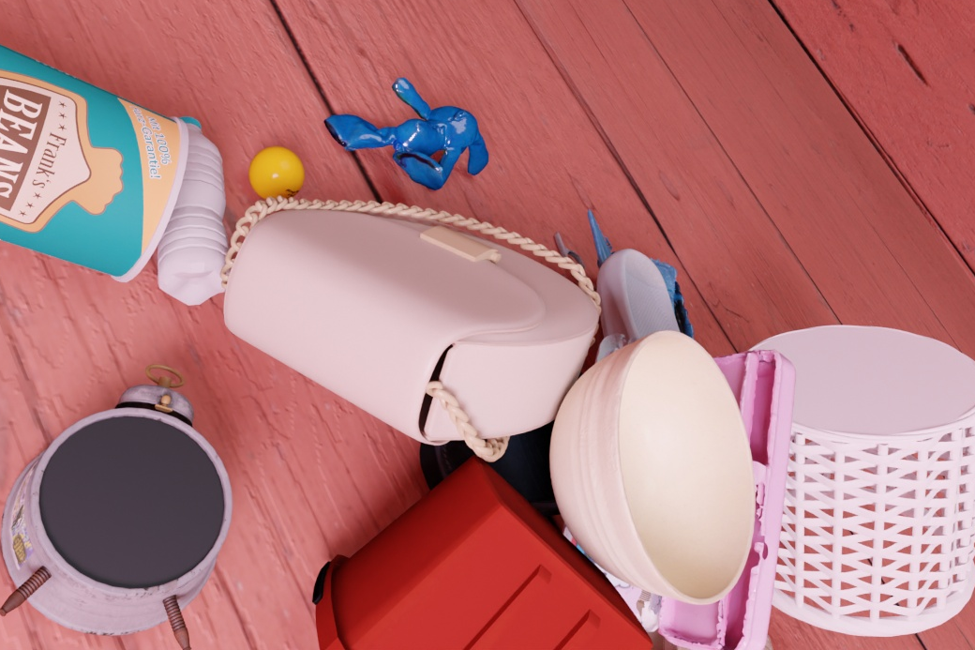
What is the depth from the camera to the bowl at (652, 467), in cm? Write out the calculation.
Opposite edges: (662, 331), (662, 596)
Physical span across the line of sight ≈ 15.5 cm
Span in pixels = 596 − 331 = 265 px
Focal length ≈ 860 px
Distance from the camera = focal length × physical span ÷ span in pixels = 860 × 15.5 ÷ 265 = 50.3 cm
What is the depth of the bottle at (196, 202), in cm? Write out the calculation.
Opposite edges: (199, 126), (178, 301)
Physical span across the line of sight ≈ 11.3 cm
Span in pixels = √((199 − 178)² + (301 − 126)²) = 176 px
Distance from the camera = focal length × physical span ÷ span in pixels = 860 × 11.3 ÷ 176 = 55.2 cm
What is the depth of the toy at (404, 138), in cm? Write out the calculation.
Opposite edges: (324, 121), (488, 159)
Physical span across the line of sight ≈ 15.0 cm
Span in pixels = √((488 − 324)² + (159 − 121)²) = 168 px
Distance from the camera = focal length × physical span ÷ span in pixels = 860 × 15.0 ÷ 168 = 76.8 cm
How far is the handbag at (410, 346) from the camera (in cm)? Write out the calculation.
Opposite edges: (235, 223), (574, 382)
Physical span across the line of sight ≈ 23.8 cm
Span in pixels = √((574 − 235)² + (382 − 223)²) = 374 px
Distance from the camera = focal length × physical span ÷ span in pixels = 860 × 23.8 ÷ 374 = 54.7 cm
